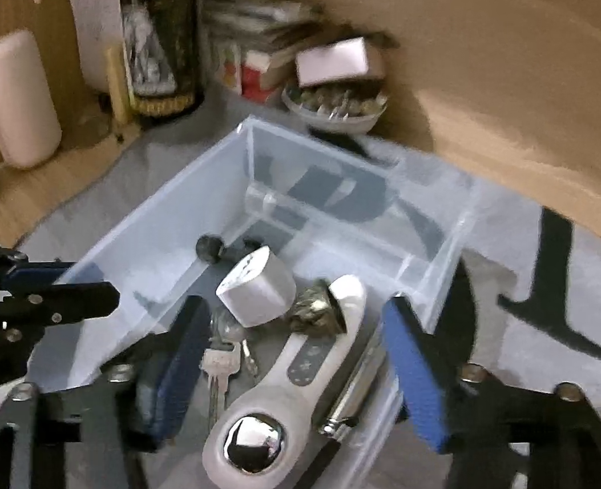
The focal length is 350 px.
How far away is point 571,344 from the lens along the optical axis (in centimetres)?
21.5

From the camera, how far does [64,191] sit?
0.979 ft

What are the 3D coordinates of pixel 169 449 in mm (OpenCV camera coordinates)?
(-72, 116, 164)

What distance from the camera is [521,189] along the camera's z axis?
34.7cm

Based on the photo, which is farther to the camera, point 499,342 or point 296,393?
point 499,342

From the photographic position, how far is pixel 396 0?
0.952 ft

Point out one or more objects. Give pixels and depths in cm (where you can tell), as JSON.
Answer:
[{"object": "clear plastic bin", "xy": [167, 205]}, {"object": "white travel adapter", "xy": [255, 290], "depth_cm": 18.9}, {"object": "beige cylinder", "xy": [16, 96], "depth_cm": 25.0}]

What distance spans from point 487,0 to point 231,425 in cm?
39.0

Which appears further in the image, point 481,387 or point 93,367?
point 93,367

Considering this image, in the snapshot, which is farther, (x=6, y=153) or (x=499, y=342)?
(x=6, y=153)

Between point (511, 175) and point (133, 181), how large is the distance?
399 millimetres

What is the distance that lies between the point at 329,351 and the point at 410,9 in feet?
1.080

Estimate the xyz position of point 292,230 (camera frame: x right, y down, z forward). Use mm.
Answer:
(-6, -11, 272)

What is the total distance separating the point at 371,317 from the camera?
22.7 centimetres

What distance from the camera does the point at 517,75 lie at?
10.78 inches

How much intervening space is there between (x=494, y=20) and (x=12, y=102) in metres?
0.494

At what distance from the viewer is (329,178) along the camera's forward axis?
23.3 cm

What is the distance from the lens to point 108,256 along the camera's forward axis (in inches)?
6.54
